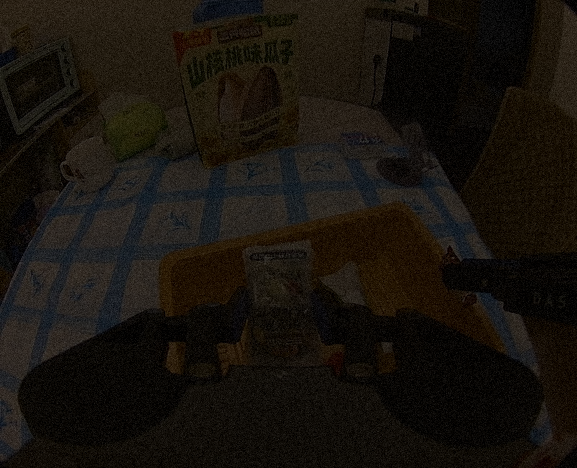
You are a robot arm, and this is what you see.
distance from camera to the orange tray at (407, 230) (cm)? Its depth is about 27.6 centimetres.
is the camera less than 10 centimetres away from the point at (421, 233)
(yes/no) No.
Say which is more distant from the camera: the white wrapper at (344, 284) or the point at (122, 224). The point at (122, 224) is more distant.
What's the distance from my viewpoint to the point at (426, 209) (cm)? The camera is 37.4 centimetres from the point at (426, 209).
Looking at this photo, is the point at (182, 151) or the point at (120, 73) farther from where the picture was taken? It's the point at (120, 73).
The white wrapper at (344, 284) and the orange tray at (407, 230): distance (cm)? Roughly 9.4 centimetres in a straight line.
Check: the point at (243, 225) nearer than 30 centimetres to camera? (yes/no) No.
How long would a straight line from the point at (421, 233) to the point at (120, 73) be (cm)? 130.6 centimetres or so.
